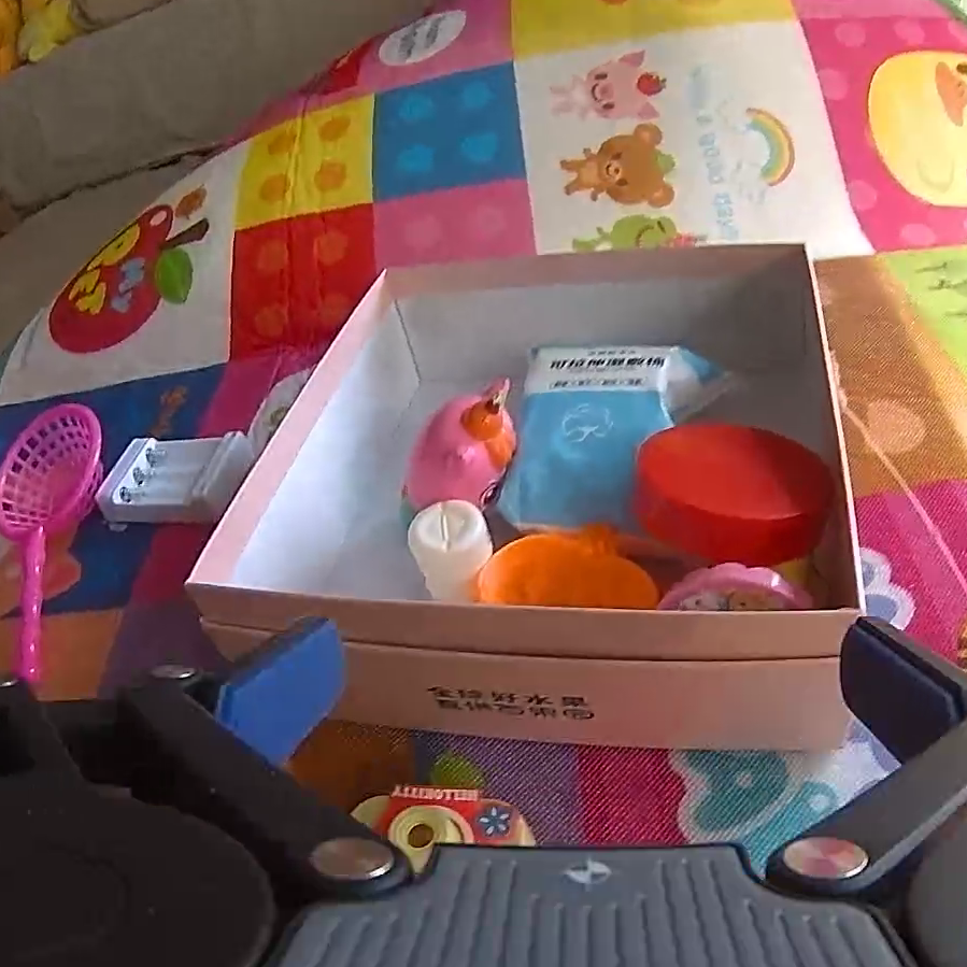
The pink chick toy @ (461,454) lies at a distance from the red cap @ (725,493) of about 0.091 meters.
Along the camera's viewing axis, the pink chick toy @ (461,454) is 0.271 meters out.
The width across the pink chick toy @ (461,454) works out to 0.037 meters.
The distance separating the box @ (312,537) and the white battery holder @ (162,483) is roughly 0.129 meters.
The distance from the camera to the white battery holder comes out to 0.363 meters.
